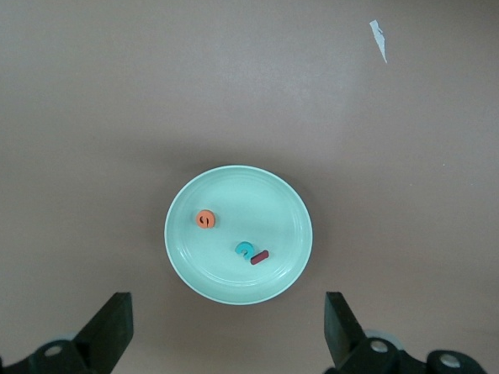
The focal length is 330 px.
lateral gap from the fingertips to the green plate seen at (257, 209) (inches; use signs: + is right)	0.8
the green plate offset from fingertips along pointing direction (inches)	11.2
